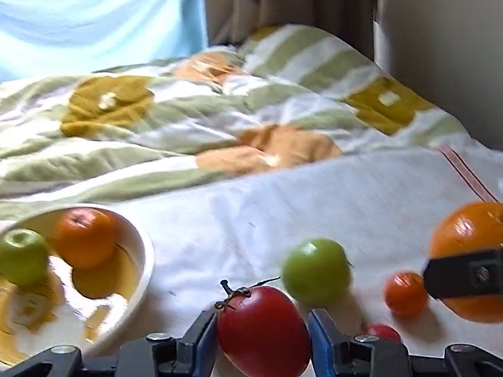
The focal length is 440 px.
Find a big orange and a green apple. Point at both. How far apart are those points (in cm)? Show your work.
Big orange: pixel (478, 224), depth ≈ 18.0 cm
Green apple: pixel (315, 272), depth ≈ 33.2 cm
Gap in the image plane ≈ 6.8 cm
Depth gap = 33.2 - 18.0 = 15.2 cm
Distance = √(gap in the image plane² + depth gap²) = √(6.8² + 15.2²) = 16.7 cm
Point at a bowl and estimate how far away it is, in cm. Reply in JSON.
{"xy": [1, 325], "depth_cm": 33.2}
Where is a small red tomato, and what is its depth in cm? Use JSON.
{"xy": [262, 333], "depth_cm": 13.4}
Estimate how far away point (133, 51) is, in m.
1.496
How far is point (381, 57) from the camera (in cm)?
152.1
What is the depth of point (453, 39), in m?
1.105
